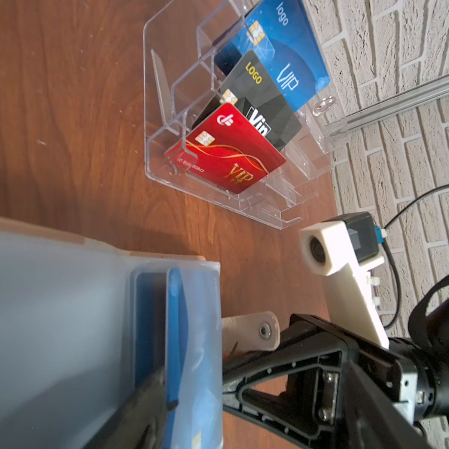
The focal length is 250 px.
Operator: ok so the black VIP card near <249, 89> and the red VIP card near <237, 155>, which one is further away from the camera in this shot
Robot: the red VIP card
Operator: how far away is the blue VIP card near <277, 33> from the camera in this shot
In m, please.
Robot: 0.160 m
Operator: Tell me how far it is between the black VIP card near <249, 89> and the blue VIP card near <277, 33>. In m, please.
Robot: 0.038 m
Operator: gripper aperture needed for the red VIP card near <237, 155> (m)?
Robot: 0.054 m
